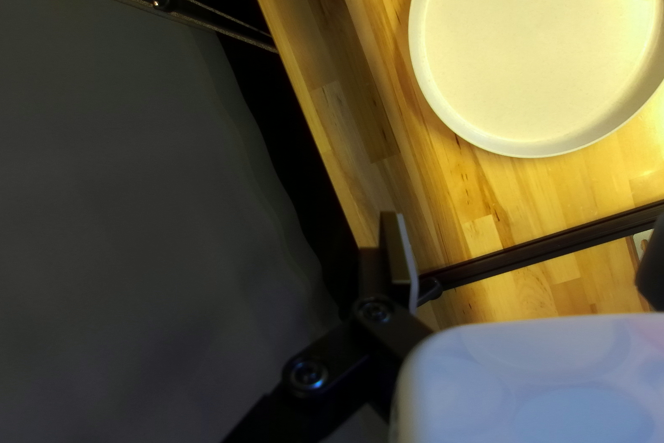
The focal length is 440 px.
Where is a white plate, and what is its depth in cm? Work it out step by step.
Position in the image: (541, 69)
Opposite edges: (417, 78), (662, 78)
Apparent size = 662 − 417 = 245 px
Real size ≈ 22.5 cm
Distance from the camera = focal length × real size / apparent size = 440 × 22.5 / 245 = 40.4 cm
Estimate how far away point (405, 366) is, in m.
0.08
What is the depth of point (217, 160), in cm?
53.1
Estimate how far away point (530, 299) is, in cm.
50.6
